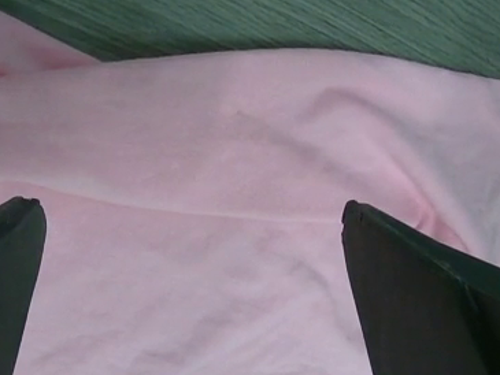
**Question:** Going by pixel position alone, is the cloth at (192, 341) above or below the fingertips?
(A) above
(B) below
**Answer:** (B) below

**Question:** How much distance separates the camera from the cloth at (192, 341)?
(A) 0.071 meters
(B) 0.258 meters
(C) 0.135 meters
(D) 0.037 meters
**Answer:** (B) 0.258 meters

